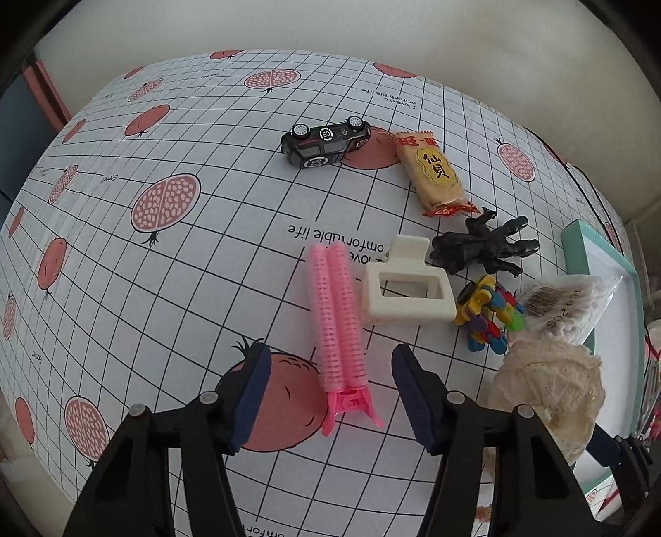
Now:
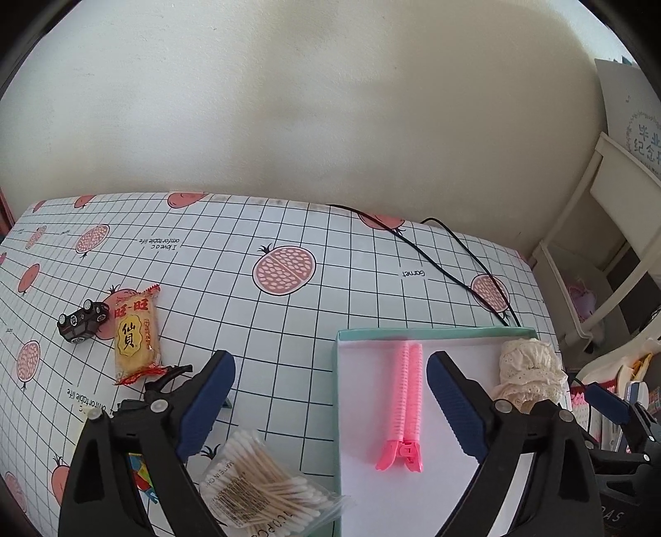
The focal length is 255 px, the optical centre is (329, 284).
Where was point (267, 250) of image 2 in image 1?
[499, 142]
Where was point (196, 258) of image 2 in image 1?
[445, 124]
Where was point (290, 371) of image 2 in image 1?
[544, 239]
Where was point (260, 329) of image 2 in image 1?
[521, 201]
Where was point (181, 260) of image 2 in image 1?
[430, 121]
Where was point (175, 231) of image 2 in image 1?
[405, 95]
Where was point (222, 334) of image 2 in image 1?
[497, 195]
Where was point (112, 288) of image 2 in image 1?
hidden
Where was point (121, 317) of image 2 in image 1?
[414, 147]
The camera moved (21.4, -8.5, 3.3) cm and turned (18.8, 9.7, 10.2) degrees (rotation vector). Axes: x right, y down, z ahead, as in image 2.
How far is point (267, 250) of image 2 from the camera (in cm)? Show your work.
Match in image 1: (499, 142)
Lens distortion: too large to triangulate
Depth by eye ≈ 28.2 cm
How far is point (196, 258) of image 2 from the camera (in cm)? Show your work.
Match in image 1: (445, 124)
Lens distortion: too large to triangulate
Depth by eye ≈ 26.2 cm
